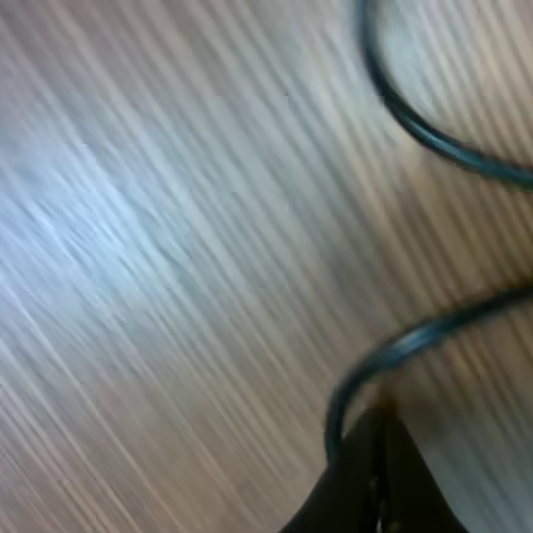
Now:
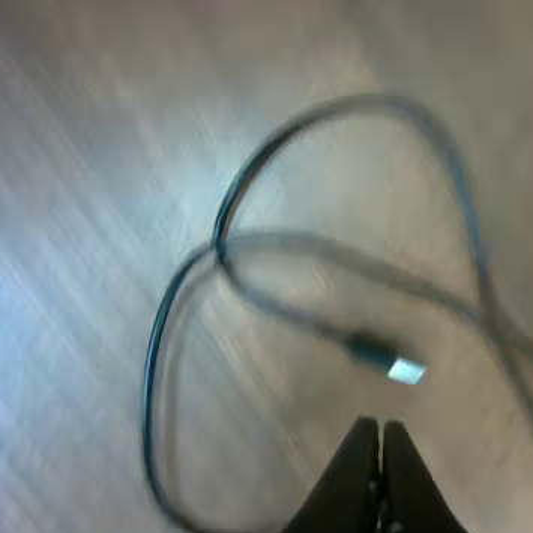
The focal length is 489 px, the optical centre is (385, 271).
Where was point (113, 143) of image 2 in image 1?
out of view
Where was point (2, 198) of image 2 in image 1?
out of view
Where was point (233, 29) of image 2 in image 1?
out of view
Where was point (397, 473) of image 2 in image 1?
on the gripper
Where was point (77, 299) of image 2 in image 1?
[86, 48]
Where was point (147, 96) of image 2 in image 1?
out of view
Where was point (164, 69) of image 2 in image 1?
out of view
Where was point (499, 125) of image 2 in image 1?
out of view
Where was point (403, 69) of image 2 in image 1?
out of view
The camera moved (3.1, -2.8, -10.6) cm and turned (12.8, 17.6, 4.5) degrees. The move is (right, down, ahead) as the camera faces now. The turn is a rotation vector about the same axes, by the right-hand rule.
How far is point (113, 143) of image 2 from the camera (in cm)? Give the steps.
Same point in image 1: out of view, so can't triangulate
Depth ≈ 18.5 cm
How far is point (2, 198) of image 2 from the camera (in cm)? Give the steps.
Same point in image 1: out of view, so can't triangulate
Depth ≈ 17.7 cm
